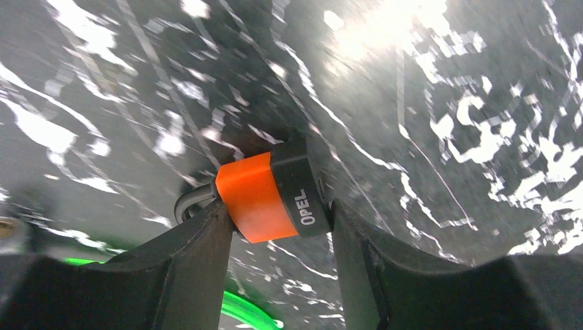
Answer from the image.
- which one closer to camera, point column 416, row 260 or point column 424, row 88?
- Looks like point column 416, row 260.
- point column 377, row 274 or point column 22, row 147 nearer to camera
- The closer one is point column 377, row 274.
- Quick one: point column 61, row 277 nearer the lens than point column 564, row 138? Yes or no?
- yes
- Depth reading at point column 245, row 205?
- I'd say 12.9 centimeters.
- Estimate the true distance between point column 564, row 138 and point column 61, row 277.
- 20.8 centimeters
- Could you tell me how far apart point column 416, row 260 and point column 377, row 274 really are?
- Just about 1.1 centimeters.
